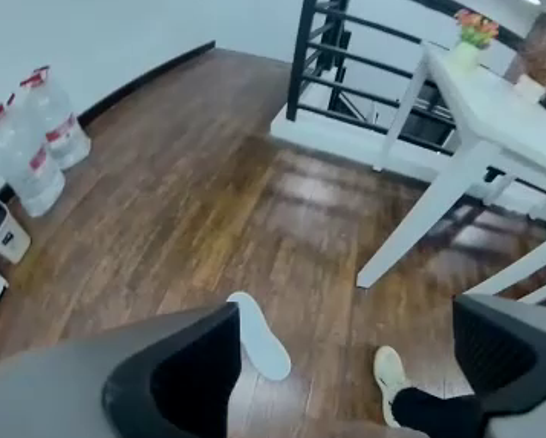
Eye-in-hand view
1. The spot at pixel <467, 107> — depth?
Depth: 0.301 m.
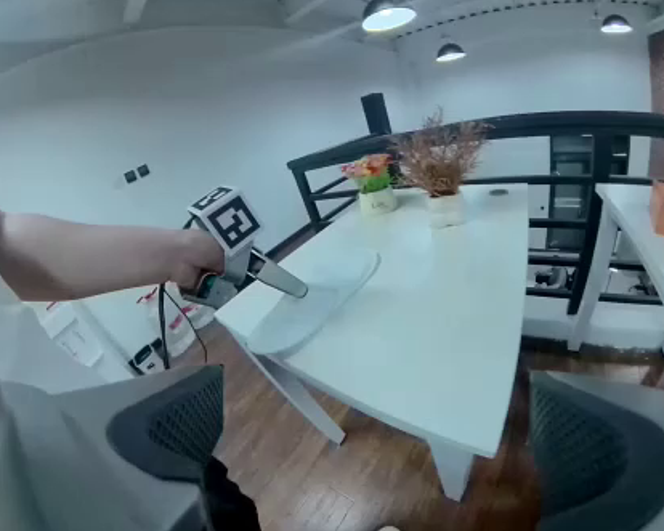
2. The spot at pixel <302, 215> — depth?
Depth: 3.342 m.
